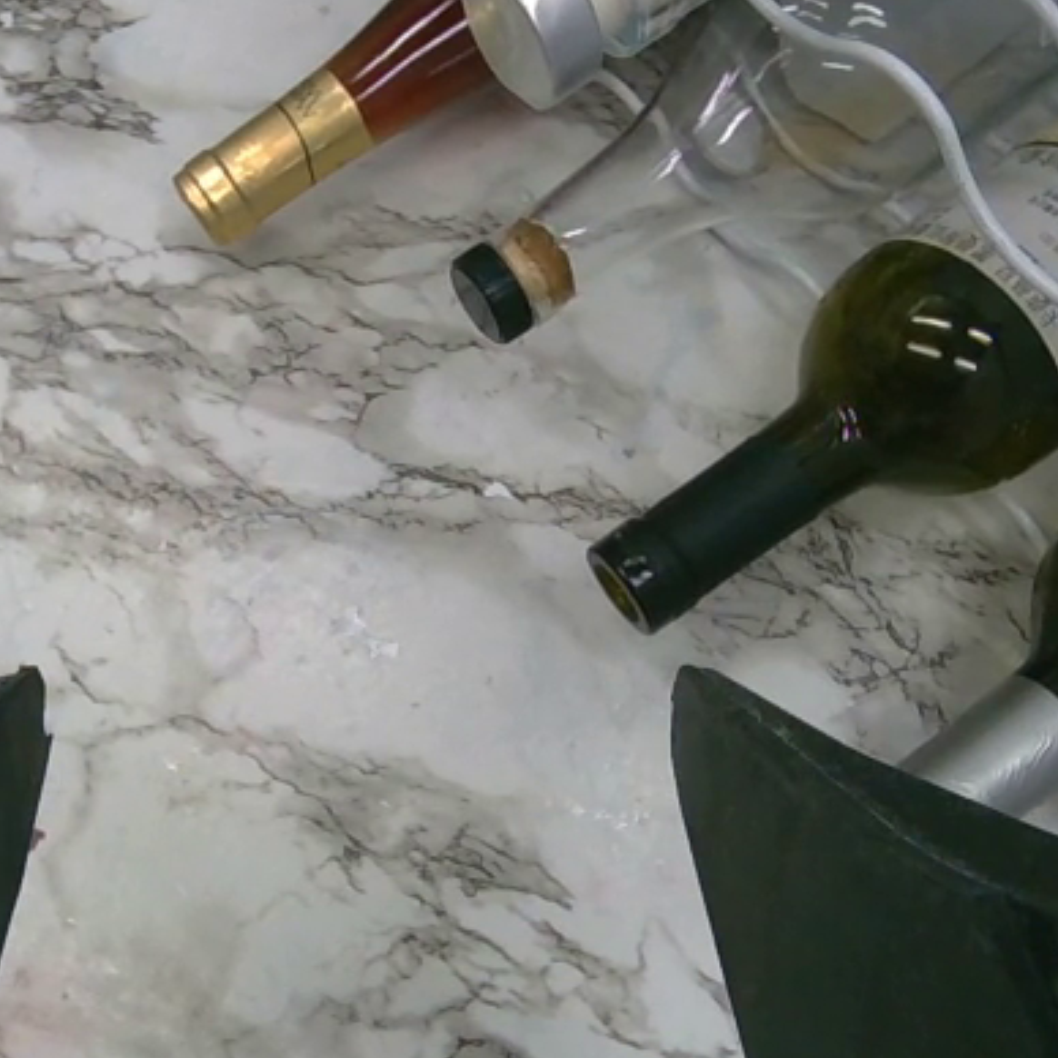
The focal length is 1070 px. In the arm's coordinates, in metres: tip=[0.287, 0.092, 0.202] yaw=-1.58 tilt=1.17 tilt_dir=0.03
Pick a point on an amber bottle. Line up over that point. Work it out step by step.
Amber bottle: at (407, 61)
Spot straight below the gripper: (452, 801)
Error right in the image ≈ -0.003 m
Error up in the image ≈ 0.226 m
Image right, in the arm's axes = (cos(yaw), sin(yaw)) = (cos(-1.58), sin(-1.58)) = (-0.009, -1.000)
Image up, in the arm's axes = (-sin(yaw), cos(yaw)) = (1.000, -0.009)
Move = error right × image right + error up × image up = -0.003 × (-0.009, -1.000) + 0.226 × (1.000, -0.009) = (0.226, 0.001) m
Goal = tip + move = (0.287, 0.092) + (0.226, 0.001) = (0.513, 0.093) m
Distance to move = √(0.226² + 0.001²) = 0.226 m
Lined up to begin with (within 0.02 m)? 0.226 ≥ 0.02, so no
